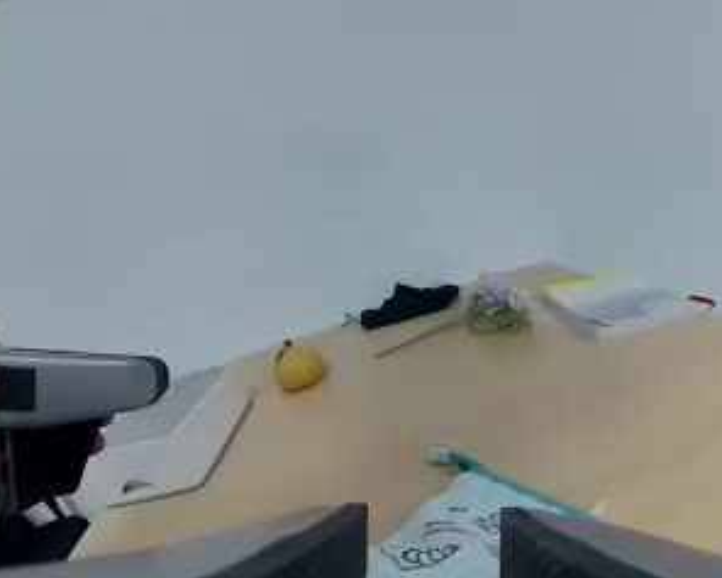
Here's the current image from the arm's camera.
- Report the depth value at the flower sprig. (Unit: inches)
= 24.1
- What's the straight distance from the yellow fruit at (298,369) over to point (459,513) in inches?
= 17.9
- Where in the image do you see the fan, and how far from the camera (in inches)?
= Fan not visible.
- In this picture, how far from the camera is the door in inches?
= Not in the image.
